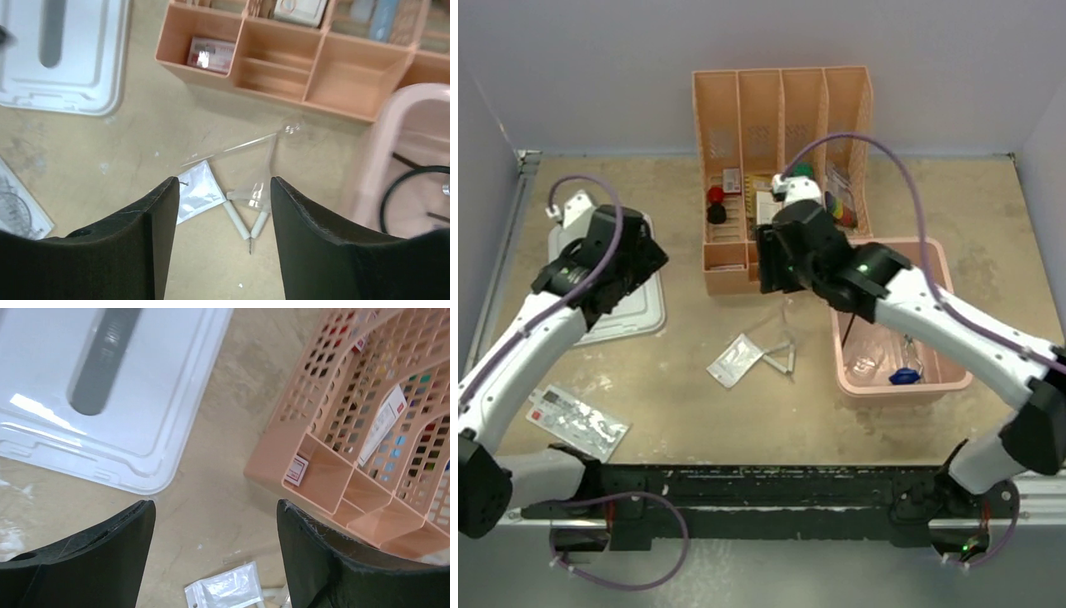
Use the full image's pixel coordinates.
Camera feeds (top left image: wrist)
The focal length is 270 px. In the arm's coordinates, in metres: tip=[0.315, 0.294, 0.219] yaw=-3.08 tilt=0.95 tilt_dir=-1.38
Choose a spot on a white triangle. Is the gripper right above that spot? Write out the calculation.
White triangle: at (237, 222)
Where the gripper would land: (254, 172)
Error right in the picture ≈ -0.022 m
Error up in the picture ≈ -0.064 m
Picture right, in the arm's axes = (cos(yaw), sin(yaw)) = (cos(-3.08), sin(-3.08)) = (-0.998, -0.062)
Picture up, in the arm's axes = (-sin(yaw), cos(yaw)) = (0.062, -0.998)
Move = error right × picture right + error up × picture up = -0.022 × (-0.998, -0.062) + (-0.064) × (0.062, -0.998) = (0.018, 0.065) m
Target = tip + move = (0.315, 0.294) + (0.018, 0.065) = (0.333, 0.359) m
Distance to move = √(0.018² + 0.065²) = 0.067 m
Lined up (within 0.02 m)? 0.067 ≥ 0.02, so no
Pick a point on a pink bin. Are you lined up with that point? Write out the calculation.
Pink bin: at (373, 156)
Where the gripper would land: (254, 172)
Error right in the picture ≈ 0.098 m
Error up in the picture ≈ 0.016 m
Picture right, in the arm's axes = (cos(yaw), sin(yaw)) = (cos(-3.08), sin(-3.08)) = (-0.998, -0.062)
Picture up, in the arm's axes = (-sin(yaw), cos(yaw)) = (0.062, -0.998)
Move = error right × picture right + error up × picture up = 0.098 × (-0.998, -0.062) + 0.016 × (0.062, -0.998) = (-0.097, -0.022) m
Target = tip + move = (0.315, 0.294) + (-0.097, -0.022) = (0.218, 0.272) m
Distance to move = √((-0.097)² + (-0.022)²) = 0.099 m
Lined up (within 0.02 m)? 0.099 ≥ 0.02, so no
